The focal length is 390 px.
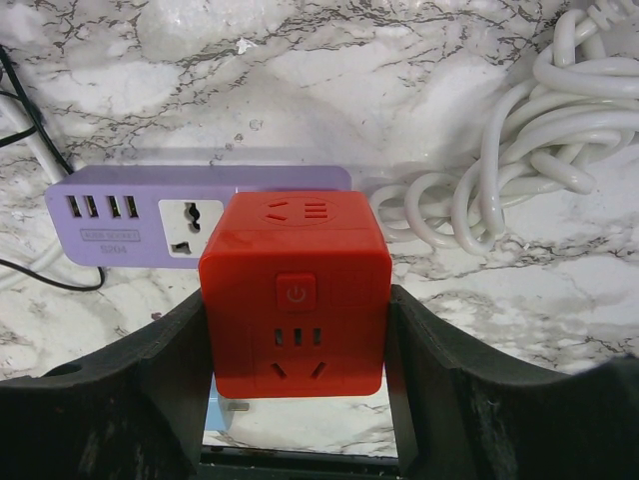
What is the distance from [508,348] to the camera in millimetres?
267

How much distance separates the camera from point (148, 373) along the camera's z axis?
0.076 meters

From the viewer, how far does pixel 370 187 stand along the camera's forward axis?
21.9 cm

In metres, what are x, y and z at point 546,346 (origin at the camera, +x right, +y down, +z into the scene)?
(0.153, 0.071, 0.264)

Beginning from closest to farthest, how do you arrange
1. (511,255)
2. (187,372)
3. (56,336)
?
1. (187,372)
2. (511,255)
3. (56,336)

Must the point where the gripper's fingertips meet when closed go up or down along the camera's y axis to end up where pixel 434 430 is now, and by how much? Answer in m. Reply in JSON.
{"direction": "down", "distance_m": 0.017}

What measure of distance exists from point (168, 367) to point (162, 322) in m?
0.021

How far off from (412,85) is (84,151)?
183mm

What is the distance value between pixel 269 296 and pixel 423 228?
9.9 centimetres

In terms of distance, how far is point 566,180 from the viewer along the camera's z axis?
0.533ft

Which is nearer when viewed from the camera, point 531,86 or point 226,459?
point 531,86

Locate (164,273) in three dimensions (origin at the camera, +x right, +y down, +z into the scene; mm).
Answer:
(-104, 20, 256)

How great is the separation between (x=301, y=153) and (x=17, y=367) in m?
0.292

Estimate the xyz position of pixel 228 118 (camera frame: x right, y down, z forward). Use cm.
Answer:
(-5.0, -6.5, 20.6)

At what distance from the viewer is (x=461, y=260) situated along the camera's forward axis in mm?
237

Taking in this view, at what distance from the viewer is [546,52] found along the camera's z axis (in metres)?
0.170

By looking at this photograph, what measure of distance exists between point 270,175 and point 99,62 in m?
0.103

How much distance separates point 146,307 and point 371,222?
20.0cm

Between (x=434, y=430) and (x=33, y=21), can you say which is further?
(x=33, y=21)

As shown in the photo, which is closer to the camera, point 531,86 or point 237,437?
point 531,86

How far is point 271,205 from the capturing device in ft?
0.487

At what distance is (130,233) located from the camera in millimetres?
207

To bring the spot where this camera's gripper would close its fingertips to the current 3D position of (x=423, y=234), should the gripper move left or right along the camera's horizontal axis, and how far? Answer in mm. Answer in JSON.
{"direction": "right", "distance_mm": 55}

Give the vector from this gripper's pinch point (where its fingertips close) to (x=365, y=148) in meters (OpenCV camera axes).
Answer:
(0.029, -0.070, 0.060)

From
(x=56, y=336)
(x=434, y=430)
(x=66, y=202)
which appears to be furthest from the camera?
(x=56, y=336)

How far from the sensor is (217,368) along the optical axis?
126 millimetres

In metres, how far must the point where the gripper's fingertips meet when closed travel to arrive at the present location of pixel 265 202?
0.039
